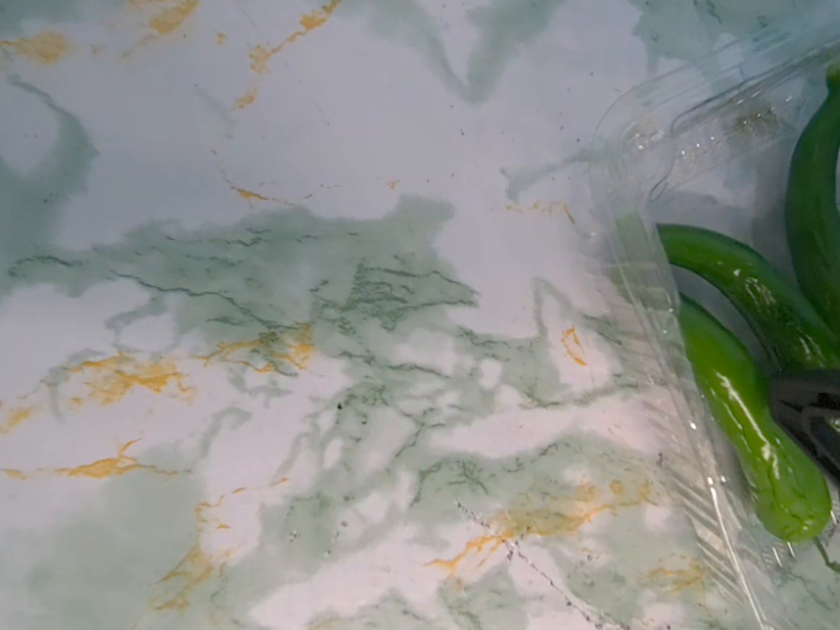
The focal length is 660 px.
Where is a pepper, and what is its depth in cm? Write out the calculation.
Position in the image: (788, 486)
Endpoints: (692, 299), (810, 536)
Apparent span = √((810 - 692)² + (536 - 299)²) = 265 px
Physical span ≈ 7.9 cm
Distance from the camera = focal length · physical span / apparent span = 660 · 7.9 / 265 = 19.7 cm
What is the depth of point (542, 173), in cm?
20.5
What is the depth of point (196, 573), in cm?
18.2
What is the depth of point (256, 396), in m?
0.185
